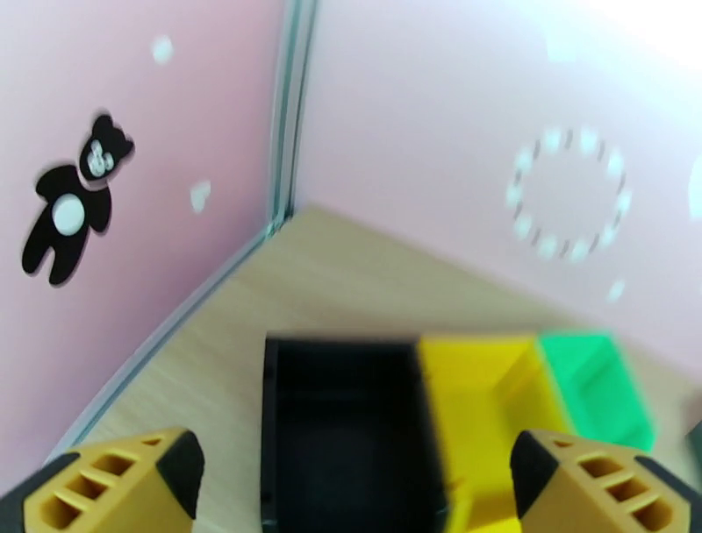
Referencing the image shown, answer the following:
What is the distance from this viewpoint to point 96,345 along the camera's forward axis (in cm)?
29.4

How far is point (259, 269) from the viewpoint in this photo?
42.8 cm

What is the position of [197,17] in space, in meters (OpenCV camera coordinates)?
(-0.146, -0.238, 0.253)

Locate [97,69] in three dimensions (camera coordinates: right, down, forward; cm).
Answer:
(-19.5, -15.4, 18.9)

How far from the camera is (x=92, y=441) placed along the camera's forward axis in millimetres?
233

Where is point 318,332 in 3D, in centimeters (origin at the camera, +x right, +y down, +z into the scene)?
(-3.7, 6.1, 37.8)

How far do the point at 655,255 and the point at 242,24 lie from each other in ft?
1.906

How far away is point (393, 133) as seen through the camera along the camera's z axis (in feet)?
1.444

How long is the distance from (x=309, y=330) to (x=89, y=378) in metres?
0.249

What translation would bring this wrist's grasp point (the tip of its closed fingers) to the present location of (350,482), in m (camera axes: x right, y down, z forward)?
(-0.006, 0.122, 0.175)

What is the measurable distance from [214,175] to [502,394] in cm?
39.4

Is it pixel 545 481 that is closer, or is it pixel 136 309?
pixel 545 481

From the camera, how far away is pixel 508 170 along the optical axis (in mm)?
406

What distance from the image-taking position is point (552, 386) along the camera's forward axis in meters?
0.278

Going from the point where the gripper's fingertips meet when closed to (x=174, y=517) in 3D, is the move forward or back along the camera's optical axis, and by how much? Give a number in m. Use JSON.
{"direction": "back", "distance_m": 0.024}

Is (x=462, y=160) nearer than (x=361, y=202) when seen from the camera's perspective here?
Yes

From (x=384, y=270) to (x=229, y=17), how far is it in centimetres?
35.3

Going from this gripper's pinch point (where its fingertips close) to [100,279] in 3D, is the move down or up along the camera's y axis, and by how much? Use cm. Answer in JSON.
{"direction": "up", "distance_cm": 4.3}

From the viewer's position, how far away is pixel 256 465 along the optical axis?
264 mm

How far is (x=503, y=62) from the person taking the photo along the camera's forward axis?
334 millimetres

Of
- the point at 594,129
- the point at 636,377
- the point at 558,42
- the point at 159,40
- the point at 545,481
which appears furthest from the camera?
the point at 636,377

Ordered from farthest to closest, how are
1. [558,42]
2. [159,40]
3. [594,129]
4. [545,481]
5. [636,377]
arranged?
1. [636,377]
2. [594,129]
3. [558,42]
4. [159,40]
5. [545,481]

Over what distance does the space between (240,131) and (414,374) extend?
334 mm

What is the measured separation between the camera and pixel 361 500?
25.5cm

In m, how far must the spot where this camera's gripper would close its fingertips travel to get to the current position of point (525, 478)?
0.047

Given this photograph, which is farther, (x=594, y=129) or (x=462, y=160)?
(x=462, y=160)

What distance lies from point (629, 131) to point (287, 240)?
1.498 feet
